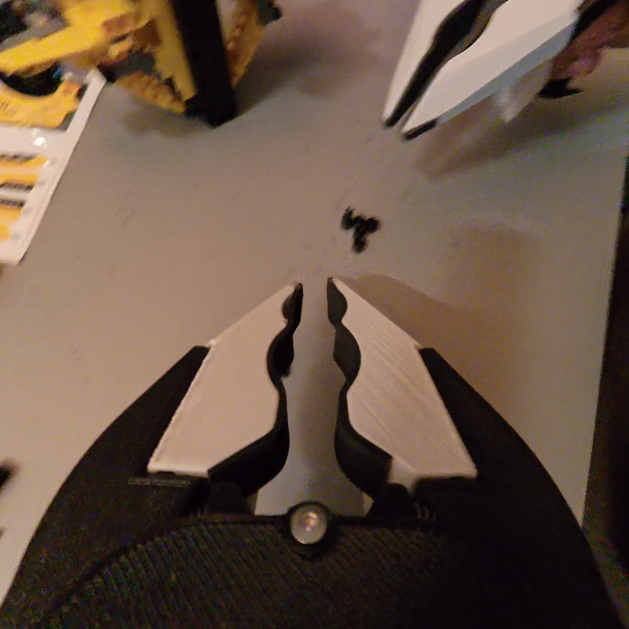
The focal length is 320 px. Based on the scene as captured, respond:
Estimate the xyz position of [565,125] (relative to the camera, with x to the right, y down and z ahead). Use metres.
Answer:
(0.198, -0.150, 0.257)

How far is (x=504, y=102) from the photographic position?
15.6 cm

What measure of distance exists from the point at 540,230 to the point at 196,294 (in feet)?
0.75

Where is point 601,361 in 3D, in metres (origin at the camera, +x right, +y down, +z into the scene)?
(0.166, 0.027, 0.187)

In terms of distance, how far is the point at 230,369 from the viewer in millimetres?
88

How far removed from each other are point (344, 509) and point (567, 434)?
0.411 ft

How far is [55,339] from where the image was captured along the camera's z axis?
168 mm

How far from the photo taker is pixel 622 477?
0.524ft

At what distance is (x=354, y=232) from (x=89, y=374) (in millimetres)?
167

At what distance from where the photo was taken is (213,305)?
182 mm

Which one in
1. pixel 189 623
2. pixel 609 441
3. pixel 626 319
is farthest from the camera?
pixel 626 319

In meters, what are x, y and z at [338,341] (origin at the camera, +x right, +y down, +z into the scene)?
(0.008, 0.009, 0.105)

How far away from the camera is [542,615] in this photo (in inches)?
1.66

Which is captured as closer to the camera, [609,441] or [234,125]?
[609,441]

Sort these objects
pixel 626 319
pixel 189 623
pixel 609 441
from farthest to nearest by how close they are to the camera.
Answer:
pixel 626 319, pixel 609 441, pixel 189 623

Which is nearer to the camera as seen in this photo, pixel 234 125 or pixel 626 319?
pixel 626 319

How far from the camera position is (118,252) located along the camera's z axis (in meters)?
0.19

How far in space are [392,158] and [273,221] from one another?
0.10 m

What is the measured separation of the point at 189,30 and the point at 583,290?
0.27 metres

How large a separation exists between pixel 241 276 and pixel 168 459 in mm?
136

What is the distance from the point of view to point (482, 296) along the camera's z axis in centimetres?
19.7

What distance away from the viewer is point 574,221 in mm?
224

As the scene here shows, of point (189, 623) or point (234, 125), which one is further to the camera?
point (234, 125)
